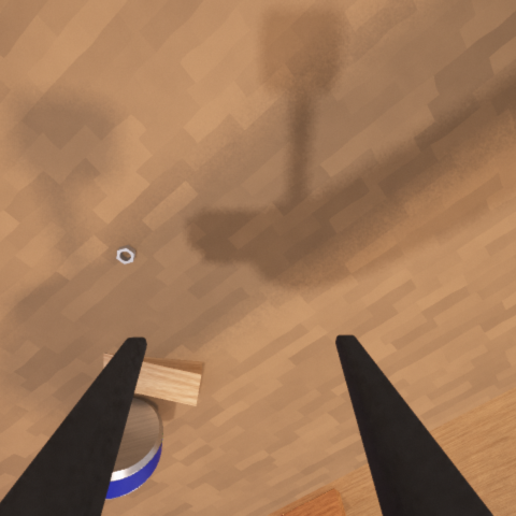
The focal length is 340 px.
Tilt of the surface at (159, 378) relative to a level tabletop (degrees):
10
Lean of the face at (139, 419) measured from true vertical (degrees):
0
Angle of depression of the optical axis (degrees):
62
